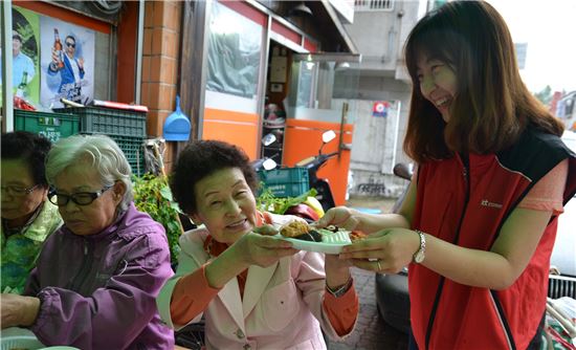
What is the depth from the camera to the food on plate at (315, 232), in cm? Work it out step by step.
Edge pixels: (281, 227), (351, 239)
Actual span across the line of sight ≈ 21.4 cm
Span in the image = √((351 − 281)² + (239 − 227)²) = 71 px
Focal length ≈ 400 px
Distance = focal length × actual span ÷ span in the image = 400 × 21.4 ÷ 71 = 120.6 cm
